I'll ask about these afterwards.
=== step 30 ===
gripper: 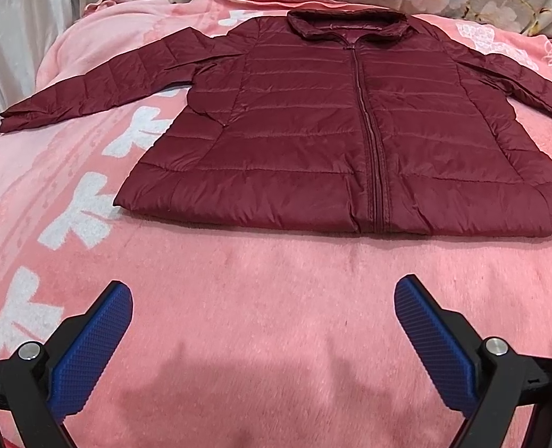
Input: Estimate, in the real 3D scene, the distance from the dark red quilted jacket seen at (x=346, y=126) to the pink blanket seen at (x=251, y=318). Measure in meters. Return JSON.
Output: {"value_m": 0.223}
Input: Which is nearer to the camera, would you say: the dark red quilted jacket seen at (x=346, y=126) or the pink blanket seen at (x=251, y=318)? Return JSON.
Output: {"value": "pink blanket"}
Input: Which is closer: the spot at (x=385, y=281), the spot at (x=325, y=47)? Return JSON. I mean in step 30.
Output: {"value": "spot at (x=385, y=281)"}
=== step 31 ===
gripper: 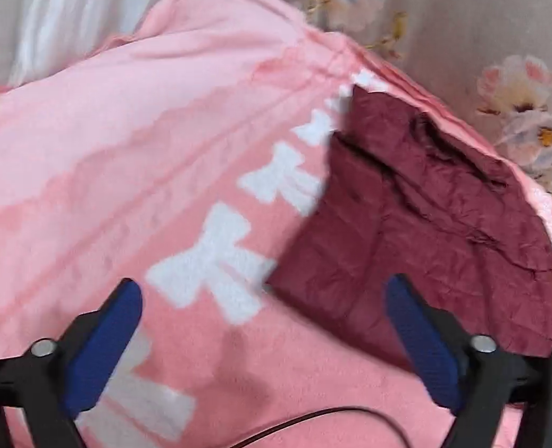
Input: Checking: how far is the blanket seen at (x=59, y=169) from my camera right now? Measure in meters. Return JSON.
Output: {"value_m": 0.268}
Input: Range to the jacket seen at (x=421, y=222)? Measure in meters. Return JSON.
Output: {"value_m": 0.406}
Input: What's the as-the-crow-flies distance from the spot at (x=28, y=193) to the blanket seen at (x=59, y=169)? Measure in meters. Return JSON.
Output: {"value_m": 0.043}
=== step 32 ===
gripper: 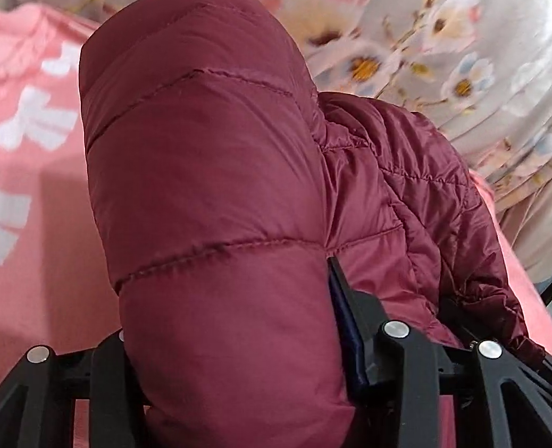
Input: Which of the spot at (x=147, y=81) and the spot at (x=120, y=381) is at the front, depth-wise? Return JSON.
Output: {"value": "spot at (x=120, y=381)"}
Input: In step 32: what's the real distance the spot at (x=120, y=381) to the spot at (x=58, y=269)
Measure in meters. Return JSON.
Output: {"value_m": 0.198}
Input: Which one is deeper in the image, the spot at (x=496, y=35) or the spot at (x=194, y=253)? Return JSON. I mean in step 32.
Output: {"value": "spot at (x=496, y=35)"}
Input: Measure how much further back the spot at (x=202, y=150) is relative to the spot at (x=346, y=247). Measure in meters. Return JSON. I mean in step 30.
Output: {"value_m": 0.064}
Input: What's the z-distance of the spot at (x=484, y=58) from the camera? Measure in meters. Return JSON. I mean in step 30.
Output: {"value_m": 0.459}
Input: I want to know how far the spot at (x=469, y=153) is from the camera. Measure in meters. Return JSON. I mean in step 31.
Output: {"value_m": 0.560}
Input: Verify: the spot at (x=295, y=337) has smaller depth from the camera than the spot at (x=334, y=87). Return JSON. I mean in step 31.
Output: {"value": true}
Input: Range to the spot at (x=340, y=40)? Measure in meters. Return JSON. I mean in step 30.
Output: {"value_m": 0.531}
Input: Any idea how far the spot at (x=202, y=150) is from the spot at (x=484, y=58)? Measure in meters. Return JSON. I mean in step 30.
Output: {"value_m": 0.536}
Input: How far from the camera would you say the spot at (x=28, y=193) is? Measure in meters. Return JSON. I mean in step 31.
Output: {"value_m": 0.238}
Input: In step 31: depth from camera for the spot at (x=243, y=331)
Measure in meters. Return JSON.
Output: {"value_m": 0.250}
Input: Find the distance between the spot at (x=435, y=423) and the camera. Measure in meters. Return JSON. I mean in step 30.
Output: {"value_m": 0.172}
